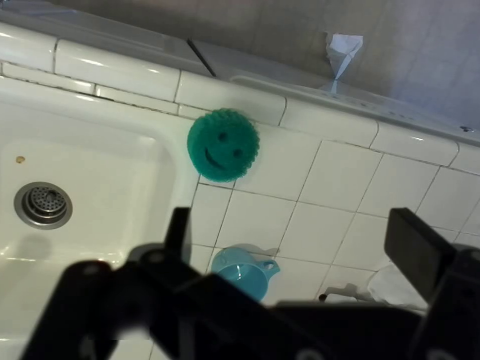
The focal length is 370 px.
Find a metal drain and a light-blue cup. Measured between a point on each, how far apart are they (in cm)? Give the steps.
Metal drain: at (41, 200), depth ≈ 75.1 cm
Light-blue cup: at (248, 273), depth ≈ 59.3 cm
Offset in the image plane ≈ 42.5 cm
Depth offset = 75.1 - 59.3 = 15.8 cm
Distance = √(offset in the image plane² + depth offset²) = √(42.5² + 15.8²) = 45.3 cm
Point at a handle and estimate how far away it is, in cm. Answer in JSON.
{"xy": [270, 268], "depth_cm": 57.9}
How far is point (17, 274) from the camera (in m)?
0.776
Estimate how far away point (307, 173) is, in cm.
58.9
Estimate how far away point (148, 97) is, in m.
0.496
